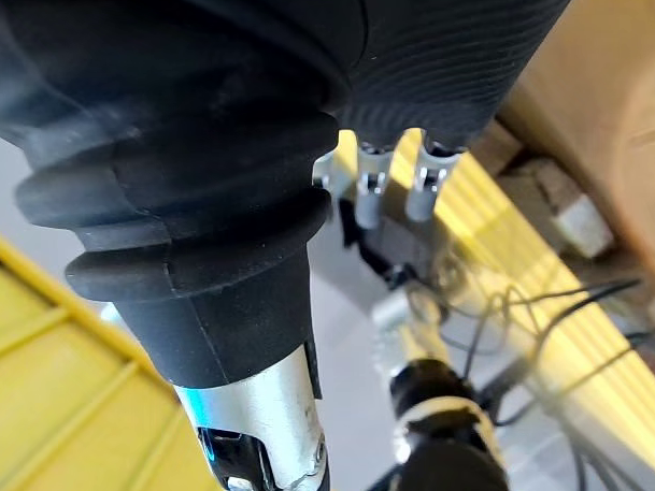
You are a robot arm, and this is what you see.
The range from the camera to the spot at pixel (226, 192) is 58 mm.
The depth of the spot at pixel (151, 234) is 61 mm.
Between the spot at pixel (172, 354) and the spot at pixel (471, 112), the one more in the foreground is the spot at pixel (172, 354).
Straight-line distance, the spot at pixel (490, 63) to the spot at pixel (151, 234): 88 mm.
